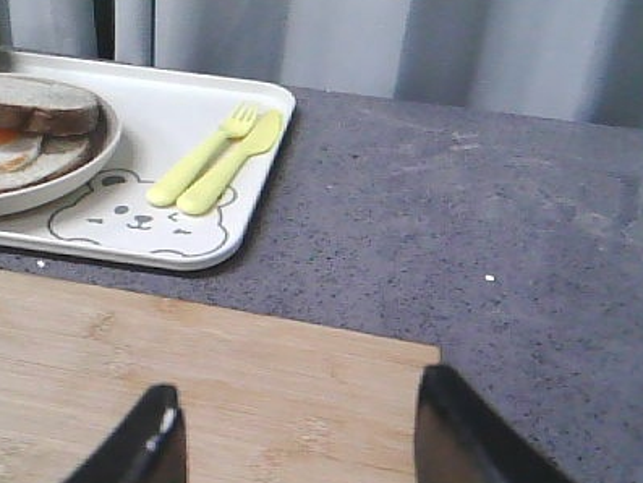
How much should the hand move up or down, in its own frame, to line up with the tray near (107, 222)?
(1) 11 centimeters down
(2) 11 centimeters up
1

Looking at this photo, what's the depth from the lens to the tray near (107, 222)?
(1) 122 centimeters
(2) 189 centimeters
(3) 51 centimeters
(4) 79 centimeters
3

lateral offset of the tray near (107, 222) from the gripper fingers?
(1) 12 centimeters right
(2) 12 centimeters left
2

